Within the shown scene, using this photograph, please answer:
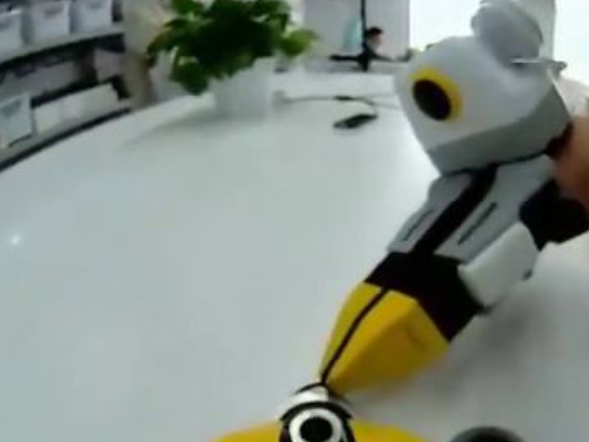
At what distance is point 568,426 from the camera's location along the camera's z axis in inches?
4.19

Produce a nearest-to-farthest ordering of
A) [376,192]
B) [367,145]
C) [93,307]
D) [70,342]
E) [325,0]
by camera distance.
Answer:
1. [70,342]
2. [93,307]
3. [376,192]
4. [367,145]
5. [325,0]

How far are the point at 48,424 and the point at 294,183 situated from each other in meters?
0.309

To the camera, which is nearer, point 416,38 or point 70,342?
point 70,342

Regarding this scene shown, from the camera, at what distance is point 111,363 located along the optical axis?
167mm

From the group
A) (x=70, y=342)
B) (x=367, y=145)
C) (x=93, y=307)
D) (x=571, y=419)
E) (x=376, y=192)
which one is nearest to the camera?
(x=571, y=419)

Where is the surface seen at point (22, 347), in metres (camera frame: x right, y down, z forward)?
(-0.190, 0.079, 0.176)

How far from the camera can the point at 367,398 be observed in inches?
5.62

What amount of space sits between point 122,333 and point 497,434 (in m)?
0.205

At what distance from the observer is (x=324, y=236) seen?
0.270 meters

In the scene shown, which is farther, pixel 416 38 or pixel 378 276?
pixel 416 38

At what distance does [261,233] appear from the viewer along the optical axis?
0.922 feet

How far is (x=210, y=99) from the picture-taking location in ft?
3.527

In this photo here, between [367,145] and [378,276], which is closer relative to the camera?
[378,276]

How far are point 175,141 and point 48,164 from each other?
340mm

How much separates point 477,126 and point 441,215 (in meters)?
0.044

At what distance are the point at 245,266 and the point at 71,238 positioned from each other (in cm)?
20.6

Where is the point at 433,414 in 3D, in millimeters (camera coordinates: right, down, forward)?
(62, 85, 130)

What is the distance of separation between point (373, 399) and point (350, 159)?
0.331 m

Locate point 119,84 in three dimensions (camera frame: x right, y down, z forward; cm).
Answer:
(-135.5, -109.2, 235.0)

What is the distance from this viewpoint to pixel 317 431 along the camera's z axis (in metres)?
0.113

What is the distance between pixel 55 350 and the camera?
6.87 inches

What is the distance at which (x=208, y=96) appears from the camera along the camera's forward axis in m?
1.179
